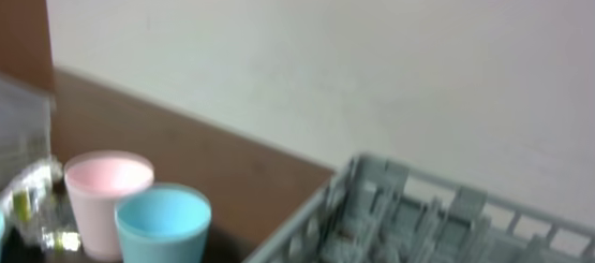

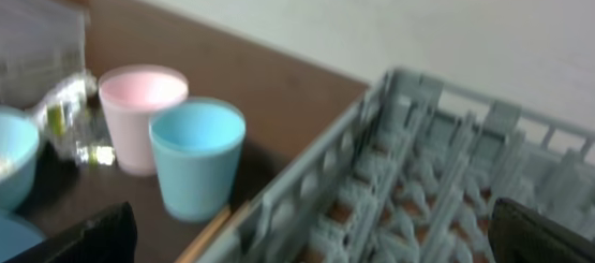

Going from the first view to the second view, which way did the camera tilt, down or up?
Down.
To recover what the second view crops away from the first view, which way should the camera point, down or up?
Up.
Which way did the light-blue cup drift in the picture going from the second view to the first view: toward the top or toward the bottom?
Toward the bottom.
